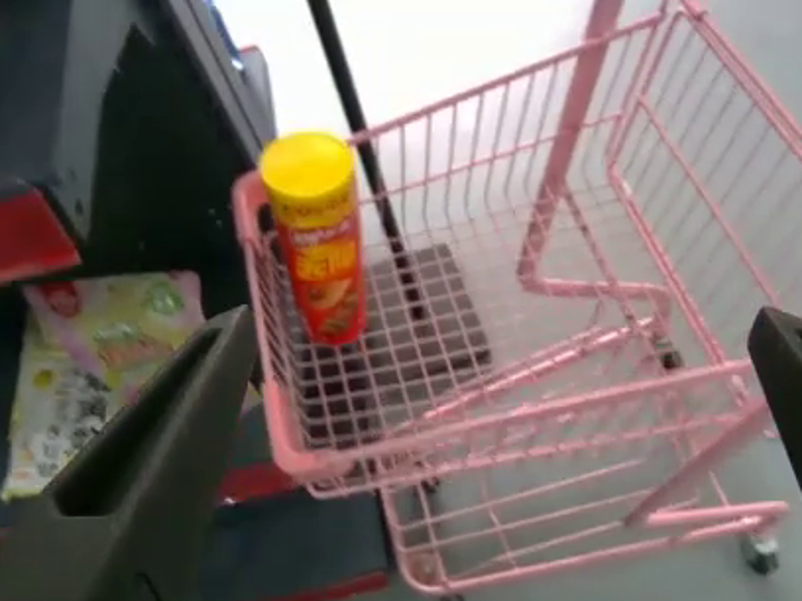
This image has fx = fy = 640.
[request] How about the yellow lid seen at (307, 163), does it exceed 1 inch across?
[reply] Yep
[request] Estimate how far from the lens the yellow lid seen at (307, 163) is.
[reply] 46.4 centimetres
